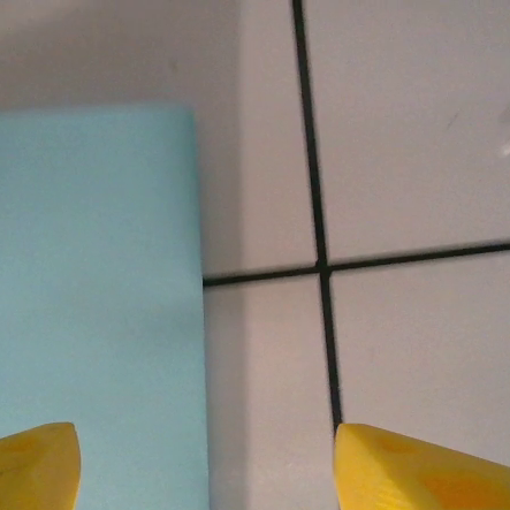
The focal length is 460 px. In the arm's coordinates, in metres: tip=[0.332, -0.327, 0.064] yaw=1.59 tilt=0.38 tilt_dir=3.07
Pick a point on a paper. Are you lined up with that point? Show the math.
Paper: at (45, 229)
Where the gripper would land: (197, 368)
Offset right in the image ≈ -0.048 m
Offset up in the image ≈ 0.046 m
Image right, in the arm's axes = (cos(yaw), sin(yaw)) = (cos(1.59), sin(1.59)) = (-0.019, 1.000)
Image up, in the arm's axes = (-sin(yaw), cos(yaw)) = (-1.000, -0.019)
Move = offset right × image right + offset up × image up = -0.048 × (-0.019, 1.000) + 0.046 × (-1.000, -0.019) = (-0.045, -0.049) m
Goal = tip + move = (0.332, -0.327) + (-0.045, -0.049) = (0.287, -0.376) m
Length of the move = √((-0.045)² + (-0.049)²) = 0.067 m
Lined up (within 0.02 m)? 0.067 ≥ 0.02, so no
